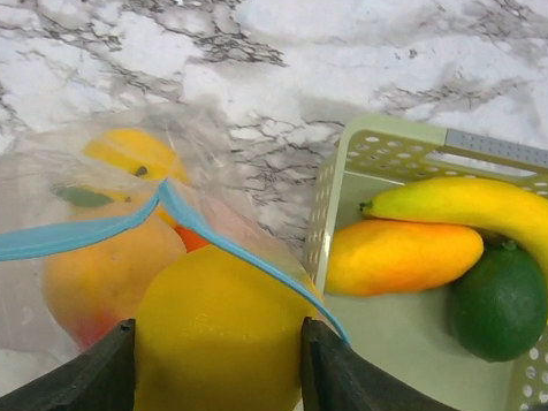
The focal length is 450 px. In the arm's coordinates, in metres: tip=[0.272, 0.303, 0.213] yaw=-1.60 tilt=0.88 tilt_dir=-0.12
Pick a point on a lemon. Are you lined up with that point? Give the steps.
Lemon: at (217, 340)
Where the gripper would land if it went straight down: (227, 332)
Error right in the image: about -0.004 m
Error up in the image: about 0.001 m
Image right, in the arm's axes = (cos(yaw), sin(yaw)) = (cos(-1.60), sin(-1.60)) = (-0.029, -1.000)
Image up, in the arm's axes = (-sin(yaw), cos(yaw)) = (1.000, -0.029)
Move = error right * image right + error up * image up = -0.004 * (-0.029, -1.000) + 0.001 * (1.000, -0.029) = (0.001, 0.004) m
New position = tip + move = (0.272, 0.303) + (0.001, 0.004) = (0.273, 0.307) m
Length of the move = sqrt(0.001^2 + 0.004^2) = 0.004 m
Lined up (within 0.02 m)? 0.004 < 0.02, so yes
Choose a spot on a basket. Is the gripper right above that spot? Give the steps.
Basket: at (383, 152)
Where the gripper would land if it went straight down: (227, 332)
Error right in the image: about 0.114 m
Error up in the image: about 0.100 m
Image right, in the arm's axes = (cos(yaw), sin(yaw)) = (cos(-1.60), sin(-1.60)) = (-0.029, -1.000)
Image up, in the arm's axes = (-sin(yaw), cos(yaw)) = (1.000, -0.029)
Move = error right * image right + error up * image up = 0.114 * (-0.029, -1.000) + 0.100 * (1.000, -0.029) = (0.097, -0.117) m
New position = tip + move = (0.272, 0.303) + (0.097, -0.117) = (0.369, 0.186) m
Length of the move = sqrt(0.097^2 + (-0.117)^2) = 0.152 m
Lined up (within 0.02 m)? 0.152 >= 0.02, so no
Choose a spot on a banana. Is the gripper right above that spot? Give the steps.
Banana: at (496, 206)
Where the gripper would land if it went straight down: (227, 332)
Error right in the image: about 0.183 m
Error up in the image: about 0.061 m
Image right, in the arm's axes = (cos(yaw), sin(yaw)) = (cos(-1.60), sin(-1.60)) = (-0.029, -1.000)
Image up, in the arm's axes = (-sin(yaw), cos(yaw)) = (1.000, -0.029)
Move = error right * image right + error up * image up = 0.183 * (-0.029, -1.000) + 0.061 * (1.000, -0.029) = (0.056, -0.185) m
New position = tip + move = (0.272, 0.303) + (0.056, -0.185) = (0.328, 0.118) m
Length of the move = sqrt(0.056^2 + (-0.185)^2) = 0.193 m
Lined up (within 0.02 m)? 0.193 >= 0.02, so no
